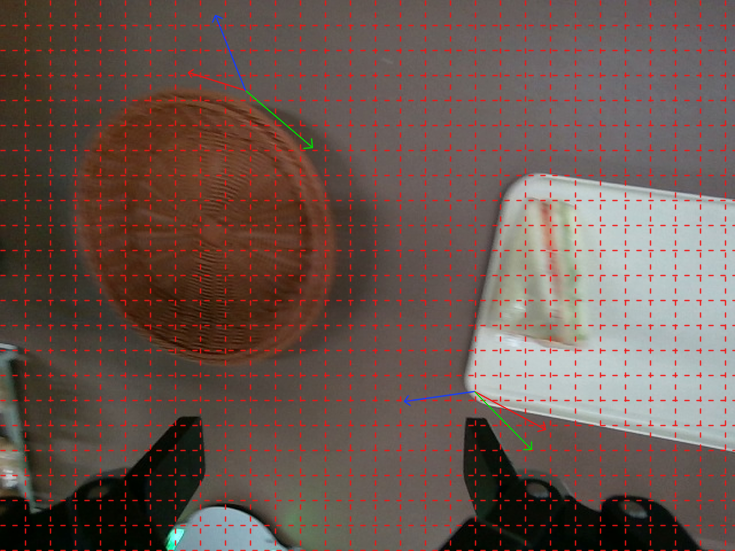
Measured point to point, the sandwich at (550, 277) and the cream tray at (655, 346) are 13.8 cm apart.
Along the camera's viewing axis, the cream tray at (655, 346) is 47.0 cm out.
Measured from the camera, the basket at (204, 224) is 50.4 cm away.
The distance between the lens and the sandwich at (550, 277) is 45.9 cm.
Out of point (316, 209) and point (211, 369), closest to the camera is point (316, 209).
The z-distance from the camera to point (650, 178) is 42.4 cm.
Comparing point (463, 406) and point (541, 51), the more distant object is point (463, 406).
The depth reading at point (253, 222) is 49.3 cm.
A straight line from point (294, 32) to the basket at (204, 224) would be 22.3 cm long.
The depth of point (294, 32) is 43.8 cm.
